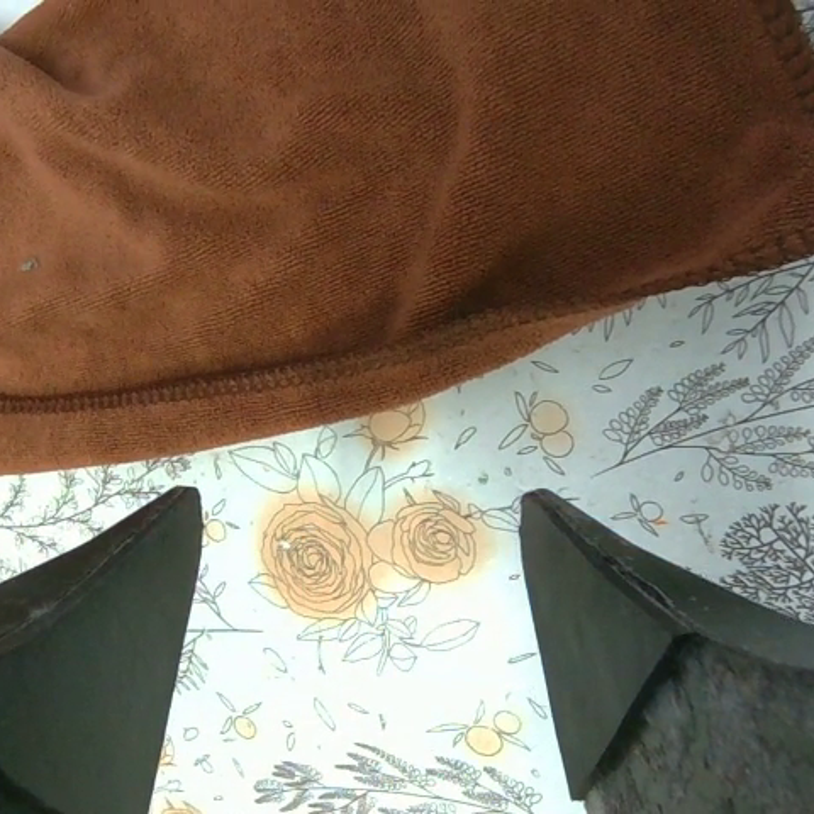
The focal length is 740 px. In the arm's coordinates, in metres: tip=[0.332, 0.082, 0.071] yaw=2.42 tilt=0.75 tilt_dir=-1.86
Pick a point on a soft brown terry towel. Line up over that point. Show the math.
Soft brown terry towel: pixel (168, 228)
Where the gripper would land: (451, 427)
Gap right in the picture: about -0.084 m
Gap up in the picture: about 0.057 m
Picture right, in the arm's axes = (cos(yaw), sin(yaw)) = (cos(2.42), sin(2.42)) = (-0.751, 0.661)
Picture up, in the arm's axes = (-sin(yaw), cos(yaw)) = (-0.661, -0.751)
Move = gap right * picture right + gap up * picture up = -0.084 * (-0.751, 0.661) + 0.057 * (-0.661, -0.751) = (0.025, -0.098) m
Goal = tip + move = (0.332, 0.082) + (0.025, -0.098) = (0.357, -0.016) m
Length of the move = sqrt(0.025^2 + (-0.098)^2) = 0.101 m
Lined up before moving (within 0.02 m)? 0.101 >= 0.02, so no
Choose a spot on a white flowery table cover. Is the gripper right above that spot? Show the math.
White flowery table cover: pixel (802, 423)
Where the gripper would land: (451, 427)
Gap right in the picture: about 0.088 m
Gap up in the picture: about 0.009 m
Picture right, in the arm's axes = (cos(yaw), sin(yaw)) = (cos(2.42), sin(2.42)) = (-0.751, 0.661)
Picture up, in the arm's axes = (-sin(yaw), cos(yaw)) = (-0.661, -0.751)
Move = gap right * picture right + gap up * picture up = 0.088 * (-0.751, 0.661) + 0.009 * (-0.661, -0.751) = (-0.072, 0.051) m
Goal = tip + move = (0.332, 0.082) + (-0.072, 0.051) = (0.260, 0.133) m
Length of the move = sqrt((-0.072)^2 + 0.051^2) = 0.088 m
Lined up (within 0.02 m)? 0.088 >= 0.02, so no
